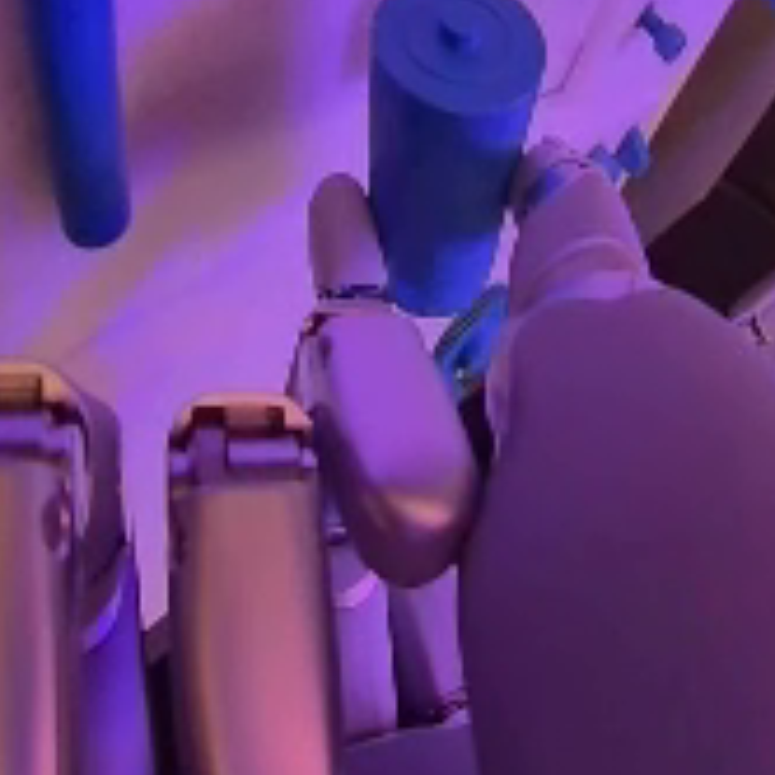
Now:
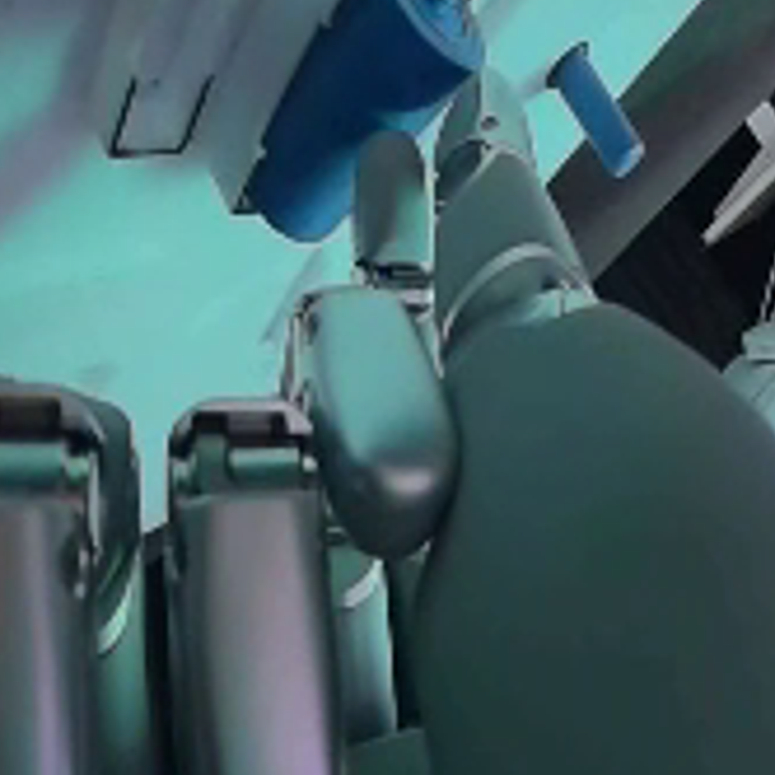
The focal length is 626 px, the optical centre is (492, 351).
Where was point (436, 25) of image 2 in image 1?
moved
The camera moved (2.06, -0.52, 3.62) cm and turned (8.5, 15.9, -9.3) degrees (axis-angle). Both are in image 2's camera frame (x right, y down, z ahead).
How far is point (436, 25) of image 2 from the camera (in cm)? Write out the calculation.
Match in image 1: it moved, so can't triangulate
Depth by eye ≈ 12.5 cm
